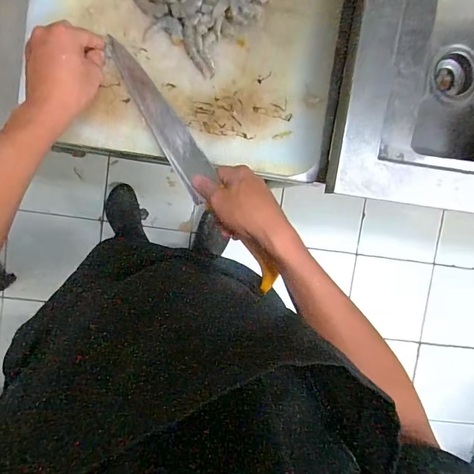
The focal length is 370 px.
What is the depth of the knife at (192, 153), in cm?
47.8
